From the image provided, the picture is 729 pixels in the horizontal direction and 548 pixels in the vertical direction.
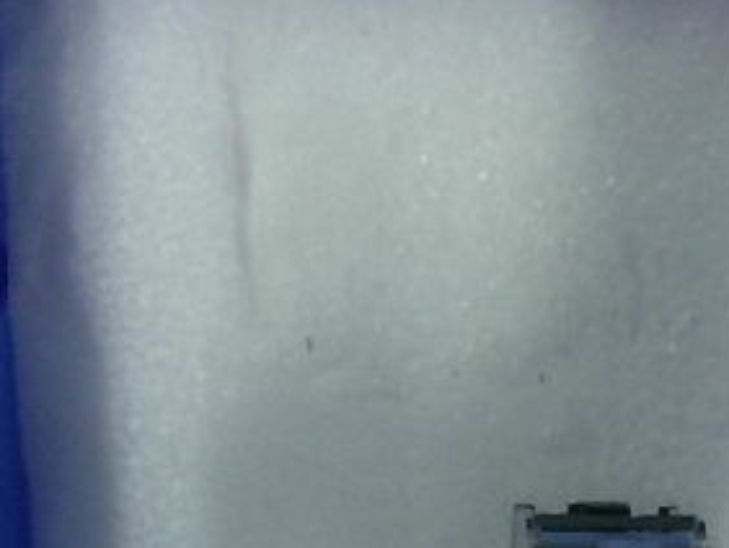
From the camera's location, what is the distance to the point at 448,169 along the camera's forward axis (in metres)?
0.204

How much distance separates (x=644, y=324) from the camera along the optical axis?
20.2cm

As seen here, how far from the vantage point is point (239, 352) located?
20.4 centimetres

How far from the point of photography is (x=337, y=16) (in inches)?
8.04

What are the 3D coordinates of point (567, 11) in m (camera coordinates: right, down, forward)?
(0.034, -0.044, 0.203)

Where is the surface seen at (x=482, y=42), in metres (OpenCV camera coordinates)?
(0.020, -0.038, 0.203)

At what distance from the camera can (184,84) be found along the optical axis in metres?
0.206

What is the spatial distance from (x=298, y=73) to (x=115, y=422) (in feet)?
0.217

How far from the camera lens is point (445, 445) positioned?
20.2 centimetres

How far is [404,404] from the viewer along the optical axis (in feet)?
0.666

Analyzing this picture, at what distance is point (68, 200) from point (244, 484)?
5.6 centimetres

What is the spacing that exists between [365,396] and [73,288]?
5.2 centimetres

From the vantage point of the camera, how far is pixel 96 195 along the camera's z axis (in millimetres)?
207

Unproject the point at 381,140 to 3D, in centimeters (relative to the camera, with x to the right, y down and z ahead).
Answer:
(0.3, -2.2, 20.4)

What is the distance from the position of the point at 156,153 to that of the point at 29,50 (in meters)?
0.027

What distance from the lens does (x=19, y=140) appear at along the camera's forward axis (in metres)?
0.209
